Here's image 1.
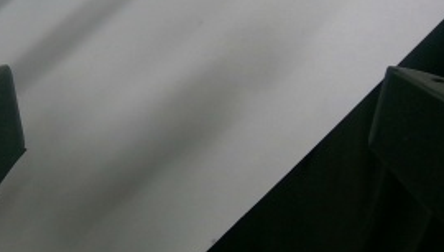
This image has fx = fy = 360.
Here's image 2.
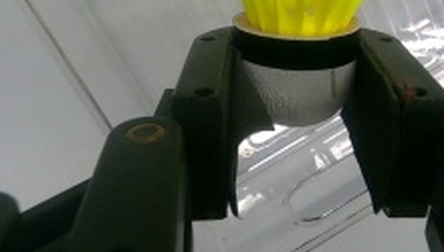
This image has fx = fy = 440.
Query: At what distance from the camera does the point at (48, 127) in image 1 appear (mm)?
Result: 105
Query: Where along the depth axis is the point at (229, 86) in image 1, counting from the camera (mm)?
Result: 127
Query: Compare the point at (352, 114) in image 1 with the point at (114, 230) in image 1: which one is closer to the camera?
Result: point at (114, 230) in image 1
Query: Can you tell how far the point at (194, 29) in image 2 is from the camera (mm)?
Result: 199
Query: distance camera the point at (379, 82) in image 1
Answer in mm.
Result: 153
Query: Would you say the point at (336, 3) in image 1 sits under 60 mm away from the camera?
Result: No.
